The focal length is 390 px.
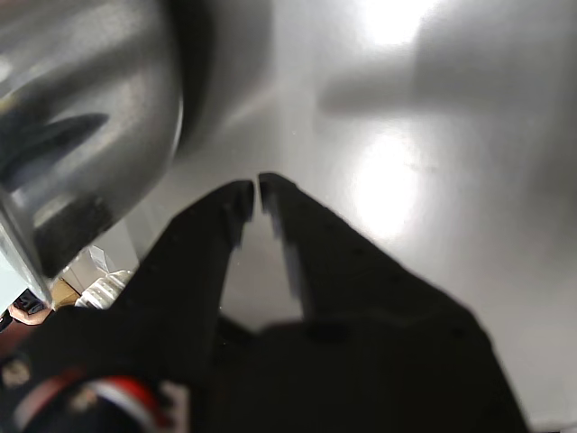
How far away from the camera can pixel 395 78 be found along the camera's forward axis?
11.1 centimetres

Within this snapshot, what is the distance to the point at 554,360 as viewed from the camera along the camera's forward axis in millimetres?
135

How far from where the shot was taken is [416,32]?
9.6 cm

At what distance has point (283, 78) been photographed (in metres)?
0.135

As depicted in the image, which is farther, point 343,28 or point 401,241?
point 401,241

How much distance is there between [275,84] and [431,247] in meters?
0.087

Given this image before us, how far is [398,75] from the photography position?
0.359ft

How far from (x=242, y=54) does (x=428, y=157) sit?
78mm

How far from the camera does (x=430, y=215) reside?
0.136 m

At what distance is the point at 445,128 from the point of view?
11.1 centimetres

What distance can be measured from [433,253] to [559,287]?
0.058 meters

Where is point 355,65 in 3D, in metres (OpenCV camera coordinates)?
(0.025, -0.049, 0.116)

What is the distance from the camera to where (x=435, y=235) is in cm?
14.0

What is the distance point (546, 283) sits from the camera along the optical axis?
0.118 meters

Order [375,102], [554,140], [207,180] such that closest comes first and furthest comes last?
1. [554,140]
2. [375,102]
3. [207,180]

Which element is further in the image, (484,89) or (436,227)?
(436,227)

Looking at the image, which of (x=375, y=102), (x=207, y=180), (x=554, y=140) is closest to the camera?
(x=554, y=140)

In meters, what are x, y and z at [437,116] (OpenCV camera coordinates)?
(0.050, -0.032, 0.111)

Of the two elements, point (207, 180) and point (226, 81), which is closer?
point (226, 81)

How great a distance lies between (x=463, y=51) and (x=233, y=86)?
93 mm

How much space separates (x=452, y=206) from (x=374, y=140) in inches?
1.44

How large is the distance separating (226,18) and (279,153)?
61 mm

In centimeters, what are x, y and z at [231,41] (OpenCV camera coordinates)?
(-1.8, -6.8, 13.6)
